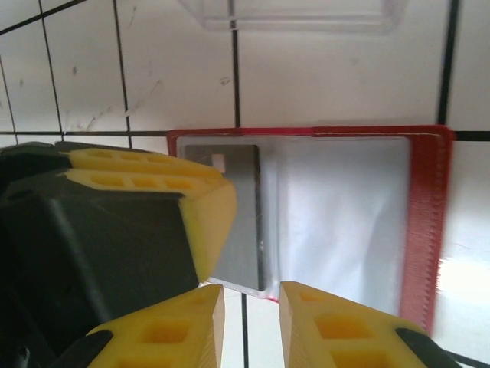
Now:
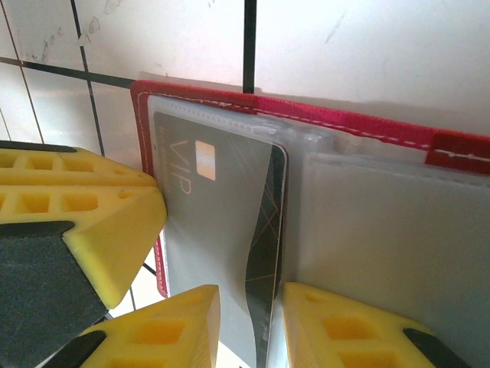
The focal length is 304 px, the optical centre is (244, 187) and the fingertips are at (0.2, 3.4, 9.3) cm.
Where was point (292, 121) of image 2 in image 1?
[261, 136]
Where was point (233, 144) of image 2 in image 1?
[234, 151]
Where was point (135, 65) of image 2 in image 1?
[168, 123]
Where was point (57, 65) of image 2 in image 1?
[102, 130]
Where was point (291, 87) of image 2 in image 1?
[259, 121]
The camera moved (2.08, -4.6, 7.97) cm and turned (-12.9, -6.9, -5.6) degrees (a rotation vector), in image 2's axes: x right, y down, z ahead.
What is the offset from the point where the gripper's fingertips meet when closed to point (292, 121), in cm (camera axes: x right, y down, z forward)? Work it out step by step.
In image 1: (261, 136)
Lens distortion: small
Without the rotation = (261, 136) rotated by (12.9, 6.9, 5.6) degrees = (310, 64)
Parallax in y = 64 - 121 = -57 px
Pixels from centre = 64 - 187 = -123 px
Depth = (focal length × move down - pixels from centre × move ahead) / parallax = (304 × (-4.6) - (-123) × 7.97) / (-57) = (-1398.4 - (-980.31)) / (-57) = -418.09 / (-57) = 7.3 cm
Right of the camera = (x - centre x) × depth / focal length = (292 - 244) × 7.3 / 304 = 1.2 cm
Down from the camera = (y - centre y) × depth / focal length = (121 - 187) × 7.3 / 304 = -1.6 cm
From the fingertips = (right, down, depth) - fingertips = (1.2, -1.6, 7.3) - (0.2, 3.4, 9.3) = (1.0, -5.0, -2.0) cm
Between the fingers? no
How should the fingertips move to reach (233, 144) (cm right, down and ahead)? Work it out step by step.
In image 1: (234, 151)
Lens distortion: small
Without the rotation = (234, 151) rotated by (12.9, 6.9, 5.6) degrees = (279, 79)
Parallax in y = 79 - 144 = -65 px
Pixels from centre = 79 - 187 = -108 px
Depth = (focal length × move down - pixels from centre × move ahead) / parallax = (304 × (-4.6) - (-108) × 7.97) / (-65) = (-1398.4 - (-860.76)) / (-65) = -537.64 / (-65) = 8.3 cm
Right of the camera = (x - centre x) × depth / focal length = (233 - 244) × 8.3 / 304 = -0.3 cm
Down from the camera = (y - centre y) × depth / focal length = (144 - 187) × 8.3 / 304 = -1.2 cm
From the fingertips = (right, down, depth) - fingertips = (-0.3, -1.2, 8.3) - (0.2, 3.4, 9.3) = (-0.5, -4.6, -1.0) cm
Between the fingers? no
